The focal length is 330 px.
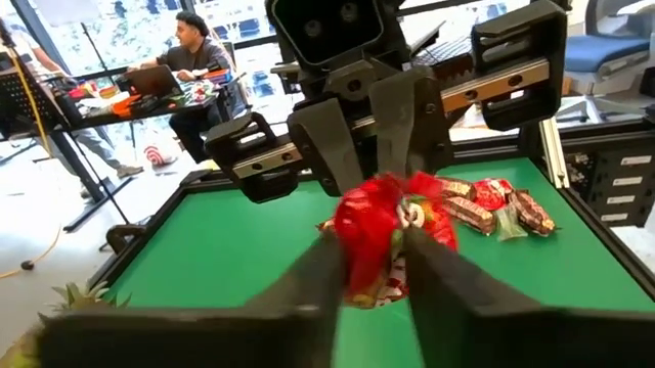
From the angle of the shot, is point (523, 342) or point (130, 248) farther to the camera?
point (130, 248)

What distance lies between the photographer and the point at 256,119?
184mm

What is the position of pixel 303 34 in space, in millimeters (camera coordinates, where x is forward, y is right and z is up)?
(155, -13, 72)

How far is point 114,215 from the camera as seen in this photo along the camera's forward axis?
2.492 m

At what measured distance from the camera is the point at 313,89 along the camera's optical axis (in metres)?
0.171

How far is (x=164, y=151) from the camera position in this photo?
10.290 feet

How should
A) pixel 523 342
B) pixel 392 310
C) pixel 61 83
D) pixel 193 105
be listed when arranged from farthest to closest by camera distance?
1. pixel 61 83
2. pixel 193 105
3. pixel 392 310
4. pixel 523 342

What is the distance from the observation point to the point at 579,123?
87.20 inches

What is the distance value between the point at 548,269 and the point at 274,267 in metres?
0.361

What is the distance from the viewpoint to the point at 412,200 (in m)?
0.118

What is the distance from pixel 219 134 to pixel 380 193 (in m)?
0.113

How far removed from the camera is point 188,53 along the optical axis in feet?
7.141

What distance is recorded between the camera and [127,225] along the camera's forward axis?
24.41 inches

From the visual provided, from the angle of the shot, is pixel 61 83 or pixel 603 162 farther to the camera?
pixel 61 83

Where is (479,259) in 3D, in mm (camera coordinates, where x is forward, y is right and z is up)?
(435, 196, -95)

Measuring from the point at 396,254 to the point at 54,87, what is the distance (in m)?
2.523

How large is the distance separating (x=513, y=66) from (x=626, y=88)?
9.268 ft

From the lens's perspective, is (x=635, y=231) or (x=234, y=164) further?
(x=635, y=231)

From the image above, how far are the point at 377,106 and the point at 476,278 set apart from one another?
96 mm

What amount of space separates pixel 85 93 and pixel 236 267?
2415mm

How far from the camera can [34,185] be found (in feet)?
10.551

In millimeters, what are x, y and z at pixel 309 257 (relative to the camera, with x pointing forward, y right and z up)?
(82, -5, -17)

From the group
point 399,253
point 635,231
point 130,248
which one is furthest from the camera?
point 635,231
